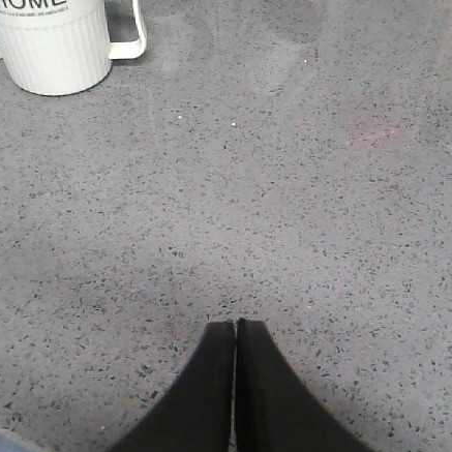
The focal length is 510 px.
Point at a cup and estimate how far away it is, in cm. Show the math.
Pixel: (58, 51)
Endpoints: (1, 48), (145, 48)
Apparent size = 145 − 1 = 144 px
Physical size ≈ 9.8 cm
Distance from the camera = focal length × physical size / apparent size = 510 × 9.8 / 144 = 34.7 cm
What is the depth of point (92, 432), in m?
0.227
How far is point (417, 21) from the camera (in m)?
0.447
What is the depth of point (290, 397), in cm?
8.1
